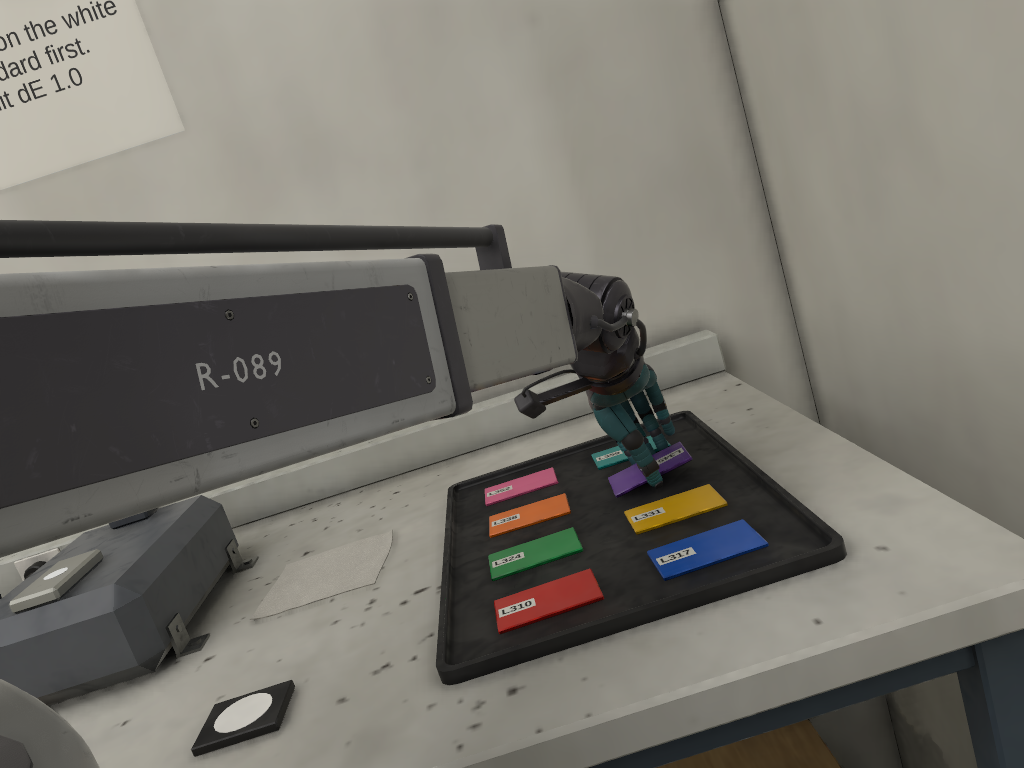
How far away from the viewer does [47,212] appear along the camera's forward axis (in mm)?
1153

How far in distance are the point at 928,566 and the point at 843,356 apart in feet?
1.985

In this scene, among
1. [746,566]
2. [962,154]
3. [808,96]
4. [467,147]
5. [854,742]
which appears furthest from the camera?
[854,742]

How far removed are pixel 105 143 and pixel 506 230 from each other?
1.929ft

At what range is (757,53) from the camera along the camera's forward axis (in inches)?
42.43

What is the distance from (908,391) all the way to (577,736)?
2.174ft

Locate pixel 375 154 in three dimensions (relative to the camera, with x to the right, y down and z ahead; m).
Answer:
(-0.200, -0.336, 1.163)

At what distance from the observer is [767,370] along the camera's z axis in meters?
1.261

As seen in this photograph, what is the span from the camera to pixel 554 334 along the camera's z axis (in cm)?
58.0

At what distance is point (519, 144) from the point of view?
1.172m

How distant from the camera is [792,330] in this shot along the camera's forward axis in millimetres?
1250

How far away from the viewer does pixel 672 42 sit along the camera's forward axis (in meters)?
1.156

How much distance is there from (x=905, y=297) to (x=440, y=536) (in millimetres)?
592

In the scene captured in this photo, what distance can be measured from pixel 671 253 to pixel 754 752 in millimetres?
804

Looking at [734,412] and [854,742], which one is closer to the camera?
[734,412]

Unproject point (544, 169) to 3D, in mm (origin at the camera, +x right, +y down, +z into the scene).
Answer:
(48, -319, 1181)

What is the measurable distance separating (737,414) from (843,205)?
286 millimetres

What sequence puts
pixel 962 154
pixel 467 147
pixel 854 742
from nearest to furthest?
1. pixel 962 154
2. pixel 467 147
3. pixel 854 742

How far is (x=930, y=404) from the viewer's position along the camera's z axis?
918mm

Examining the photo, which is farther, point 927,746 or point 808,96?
point 927,746

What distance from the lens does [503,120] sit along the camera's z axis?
116.4cm

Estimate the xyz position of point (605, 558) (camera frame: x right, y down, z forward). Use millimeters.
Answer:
(84, 157, 716)
